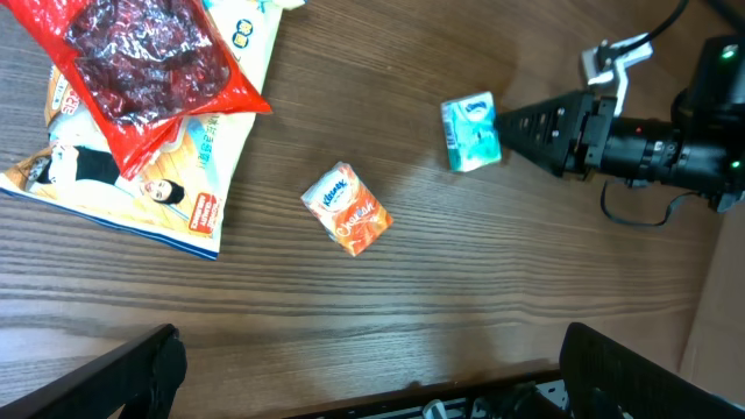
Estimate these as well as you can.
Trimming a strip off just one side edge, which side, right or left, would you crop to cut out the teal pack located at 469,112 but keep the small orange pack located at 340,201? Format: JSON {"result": "right"}
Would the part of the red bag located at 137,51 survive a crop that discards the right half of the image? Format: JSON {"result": "yes"}
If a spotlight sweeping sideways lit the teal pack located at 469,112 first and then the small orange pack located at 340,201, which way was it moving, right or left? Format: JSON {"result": "left"}
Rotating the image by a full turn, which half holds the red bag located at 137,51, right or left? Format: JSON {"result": "left"}
